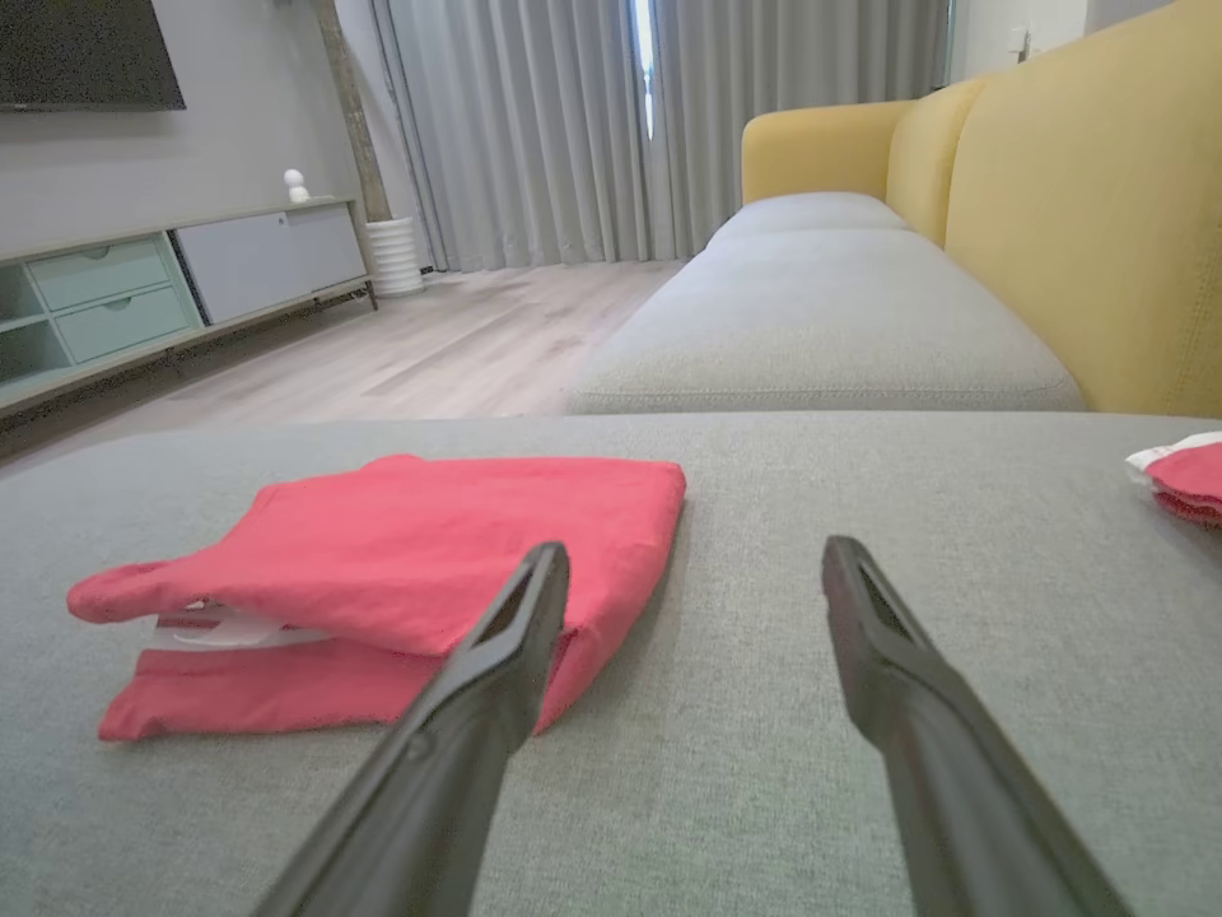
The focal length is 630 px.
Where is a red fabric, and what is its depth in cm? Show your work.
Location: (372, 552)
Endpoints: (68, 602), (653, 588)
Apparent span = √((653 − 68)² + (602 − 588)²) = 585 px
Physical span ≈ 21.9 cm
Distance from the camera = focal length × physical span / apparent span = 630 × 21.9 / 585 = 23.6 cm
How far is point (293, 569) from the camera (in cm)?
23.1
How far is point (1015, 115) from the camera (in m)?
0.966
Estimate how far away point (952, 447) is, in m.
0.382
